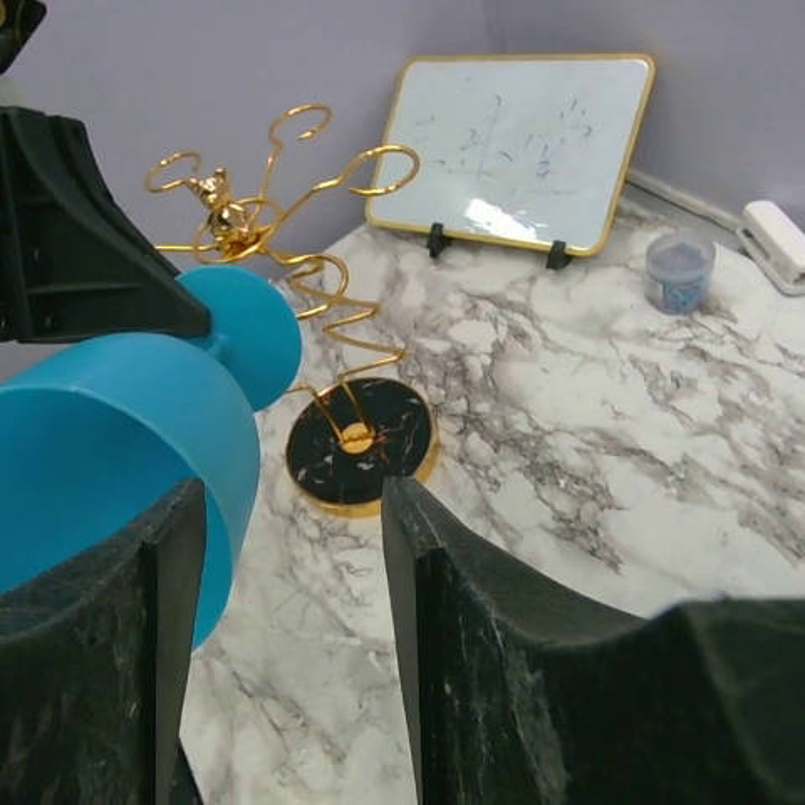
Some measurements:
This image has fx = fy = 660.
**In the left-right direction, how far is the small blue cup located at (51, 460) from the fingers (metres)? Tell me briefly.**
Estimate: 0.077 m left.

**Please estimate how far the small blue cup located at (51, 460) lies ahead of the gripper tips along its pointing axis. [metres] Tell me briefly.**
About 0.036 m along the axis.

